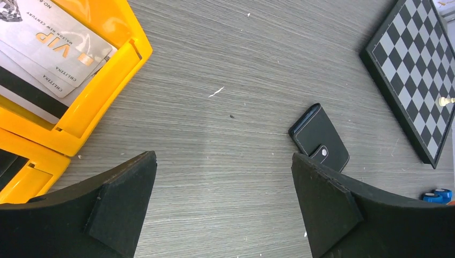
Query: If your eyes travel up the frame, which of the pale grey credit card @ (46, 35) or the narrow black strip @ (12, 81) is the final one they meet?
Result: the pale grey credit card
Query: Which of the image's two halves, left or right, should you print if you want the pale grey credit card @ (46, 35) in the print?
Result: left
Query: If I slice the image with a vertical cut through the gripper, which piece, right or left, would contain the narrow black strip @ (12, 81)?
Result: left
